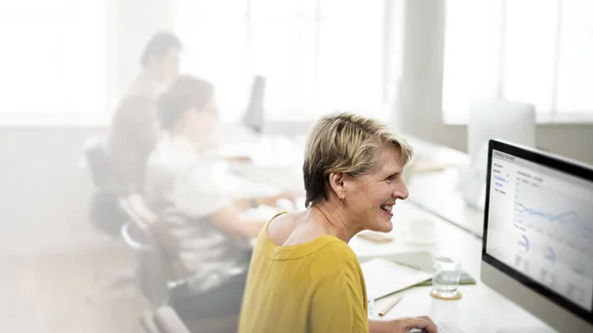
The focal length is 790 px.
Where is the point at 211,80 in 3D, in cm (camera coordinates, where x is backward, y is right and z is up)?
(-325, -35, 36)

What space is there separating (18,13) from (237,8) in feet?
2.80

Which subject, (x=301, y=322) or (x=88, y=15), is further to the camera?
(x=88, y=15)

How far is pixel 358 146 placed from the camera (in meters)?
1.60

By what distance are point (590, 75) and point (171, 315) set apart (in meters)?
2.23

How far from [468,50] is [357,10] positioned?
0.50 m

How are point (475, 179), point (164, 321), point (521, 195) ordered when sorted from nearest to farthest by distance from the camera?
point (164, 321) → point (521, 195) → point (475, 179)

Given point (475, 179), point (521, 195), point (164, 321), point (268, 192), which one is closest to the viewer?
point (164, 321)

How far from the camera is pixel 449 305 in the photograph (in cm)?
203

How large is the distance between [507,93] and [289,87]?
2.99ft

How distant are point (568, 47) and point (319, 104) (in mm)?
1033

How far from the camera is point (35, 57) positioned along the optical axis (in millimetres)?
3056

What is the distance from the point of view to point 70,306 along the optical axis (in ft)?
10.5

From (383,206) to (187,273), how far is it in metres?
1.85

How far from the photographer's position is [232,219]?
3.43 m

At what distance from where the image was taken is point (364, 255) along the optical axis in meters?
2.50

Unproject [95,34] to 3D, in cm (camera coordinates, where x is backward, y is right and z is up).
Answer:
(-305, -78, 51)

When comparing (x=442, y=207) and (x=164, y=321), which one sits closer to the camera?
(x=164, y=321)

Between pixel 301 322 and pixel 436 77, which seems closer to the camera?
pixel 301 322

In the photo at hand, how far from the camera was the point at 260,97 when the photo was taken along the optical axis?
330 centimetres

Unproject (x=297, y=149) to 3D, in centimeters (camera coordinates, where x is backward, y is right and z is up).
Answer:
(-338, 1, 7)

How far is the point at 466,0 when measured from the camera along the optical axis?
3271 millimetres

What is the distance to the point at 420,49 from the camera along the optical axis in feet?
11.0
